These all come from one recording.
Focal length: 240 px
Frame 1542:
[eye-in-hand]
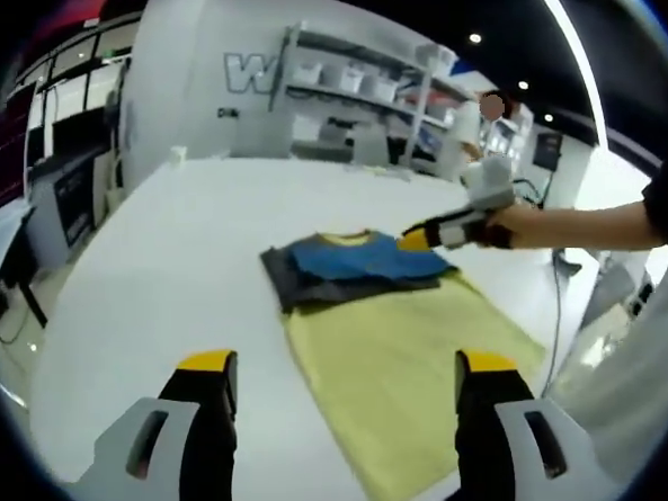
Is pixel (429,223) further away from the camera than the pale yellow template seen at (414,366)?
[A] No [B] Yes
[B] Yes
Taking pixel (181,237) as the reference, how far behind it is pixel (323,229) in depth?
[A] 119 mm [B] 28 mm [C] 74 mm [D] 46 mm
[A] 119 mm
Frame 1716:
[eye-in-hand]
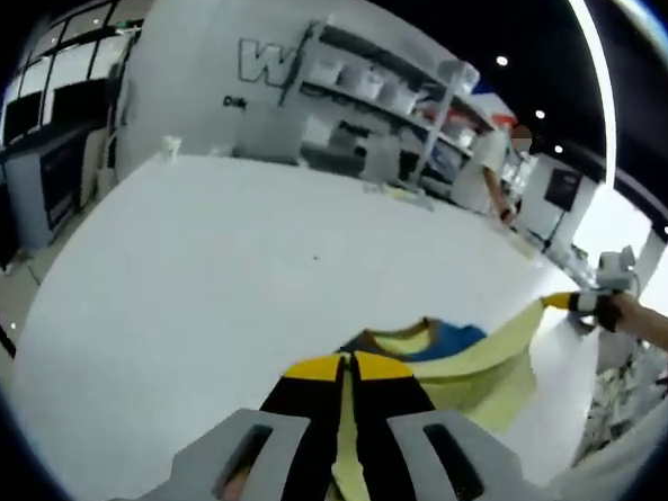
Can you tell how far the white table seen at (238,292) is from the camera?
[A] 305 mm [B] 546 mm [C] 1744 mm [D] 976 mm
[A] 305 mm
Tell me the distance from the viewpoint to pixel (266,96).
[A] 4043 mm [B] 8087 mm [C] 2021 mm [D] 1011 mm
[C] 2021 mm
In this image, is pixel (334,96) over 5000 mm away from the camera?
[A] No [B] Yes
[A] No
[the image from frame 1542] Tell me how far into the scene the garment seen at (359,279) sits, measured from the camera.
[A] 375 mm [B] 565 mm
[A] 375 mm
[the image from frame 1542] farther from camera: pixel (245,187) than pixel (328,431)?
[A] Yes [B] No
[A] Yes
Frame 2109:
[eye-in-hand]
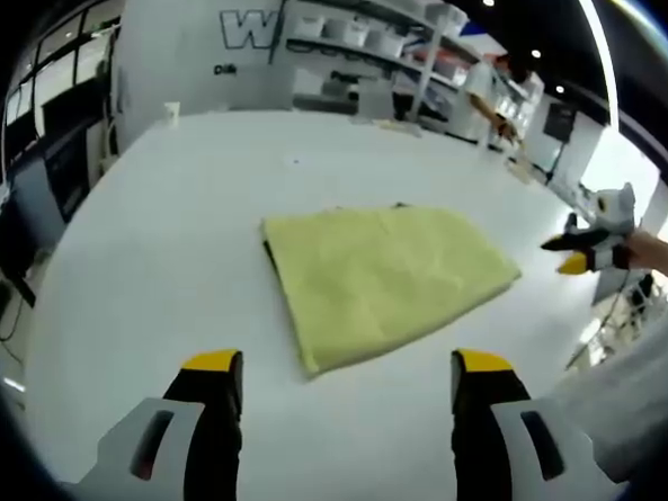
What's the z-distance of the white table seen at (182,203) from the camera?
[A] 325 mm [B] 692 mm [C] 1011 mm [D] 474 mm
[A] 325 mm
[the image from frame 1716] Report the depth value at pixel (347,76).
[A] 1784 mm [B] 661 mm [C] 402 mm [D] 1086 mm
[A] 1784 mm
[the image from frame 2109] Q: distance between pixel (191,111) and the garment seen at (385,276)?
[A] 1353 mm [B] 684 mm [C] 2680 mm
[C] 2680 mm
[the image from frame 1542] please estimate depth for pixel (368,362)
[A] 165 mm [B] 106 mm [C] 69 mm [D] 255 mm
[D] 255 mm
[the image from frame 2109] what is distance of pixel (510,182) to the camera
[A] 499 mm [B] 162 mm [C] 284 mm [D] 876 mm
[D] 876 mm
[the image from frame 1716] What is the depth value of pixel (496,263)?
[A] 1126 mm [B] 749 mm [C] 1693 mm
[B] 749 mm
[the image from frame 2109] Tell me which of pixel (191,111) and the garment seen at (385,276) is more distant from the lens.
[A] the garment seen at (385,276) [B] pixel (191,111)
[B] pixel (191,111)
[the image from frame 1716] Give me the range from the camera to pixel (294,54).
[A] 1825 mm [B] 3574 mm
[A] 1825 mm
